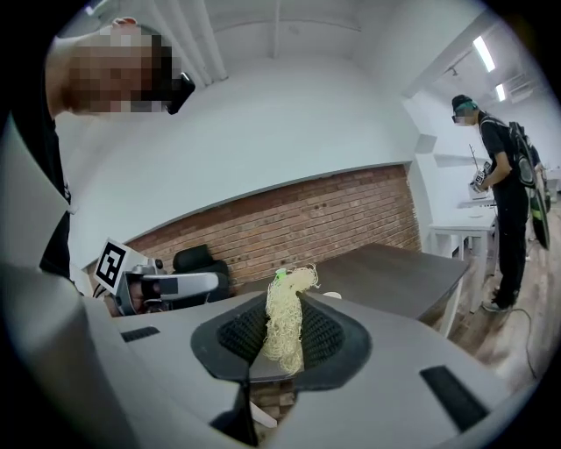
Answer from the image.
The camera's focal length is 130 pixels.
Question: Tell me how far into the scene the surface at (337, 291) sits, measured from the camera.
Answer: 62.1 cm

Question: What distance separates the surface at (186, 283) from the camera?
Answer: 13.0 cm

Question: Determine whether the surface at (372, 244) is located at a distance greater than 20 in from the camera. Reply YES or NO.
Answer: YES

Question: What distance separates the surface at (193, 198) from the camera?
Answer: 92.9 cm

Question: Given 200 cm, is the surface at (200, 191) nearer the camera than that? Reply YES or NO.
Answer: YES

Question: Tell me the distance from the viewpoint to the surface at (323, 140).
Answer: 95.2 cm

